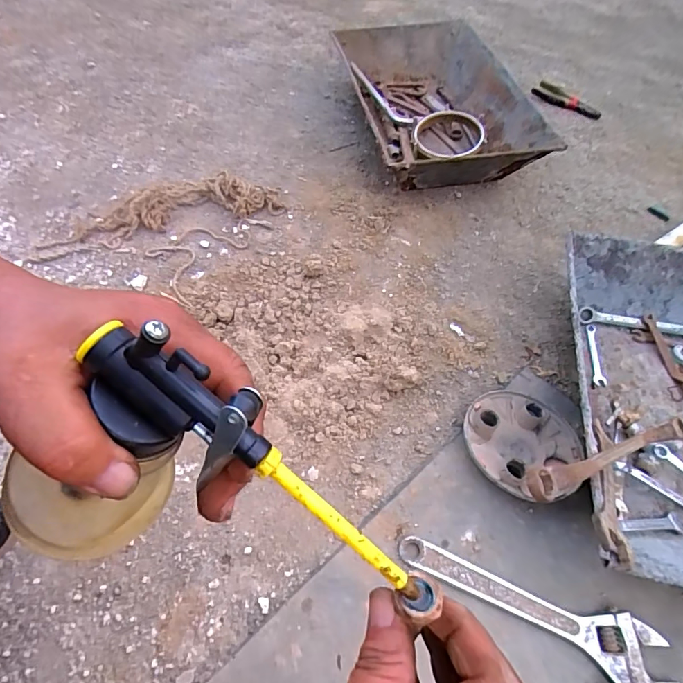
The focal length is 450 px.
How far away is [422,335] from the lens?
68.7 cm

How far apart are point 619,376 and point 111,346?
2.244 feet

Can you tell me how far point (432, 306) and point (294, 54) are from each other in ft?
2.864

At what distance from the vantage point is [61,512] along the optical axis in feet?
0.732

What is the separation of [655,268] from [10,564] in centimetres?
92.5

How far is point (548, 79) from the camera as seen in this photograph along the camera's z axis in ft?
3.359

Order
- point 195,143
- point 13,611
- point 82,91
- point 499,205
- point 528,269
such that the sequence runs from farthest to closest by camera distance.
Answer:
point 82,91 → point 195,143 → point 499,205 → point 528,269 → point 13,611

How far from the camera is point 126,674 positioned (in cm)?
45.6

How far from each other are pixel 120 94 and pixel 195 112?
7.71 inches

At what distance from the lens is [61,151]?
0.922 meters

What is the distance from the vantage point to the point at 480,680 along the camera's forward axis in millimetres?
167

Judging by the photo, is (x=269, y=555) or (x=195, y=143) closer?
(x=269, y=555)

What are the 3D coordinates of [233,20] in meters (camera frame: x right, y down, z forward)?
(-0.296, -0.884, 1.236)

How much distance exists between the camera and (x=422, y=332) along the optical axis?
27.17 inches

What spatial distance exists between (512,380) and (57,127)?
106.2cm

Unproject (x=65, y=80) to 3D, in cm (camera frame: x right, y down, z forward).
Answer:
(-65.9, -62.4, 107.2)

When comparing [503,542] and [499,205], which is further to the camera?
[499,205]

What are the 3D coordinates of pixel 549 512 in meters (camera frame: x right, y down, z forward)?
(0.251, 0.206, 0.542)

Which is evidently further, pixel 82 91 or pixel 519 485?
pixel 82 91

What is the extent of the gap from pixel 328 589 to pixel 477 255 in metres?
0.569

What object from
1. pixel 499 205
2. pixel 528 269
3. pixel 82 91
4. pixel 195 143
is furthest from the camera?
pixel 82 91

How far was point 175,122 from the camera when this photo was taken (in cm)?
99.2

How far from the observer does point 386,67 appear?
1.000 metres
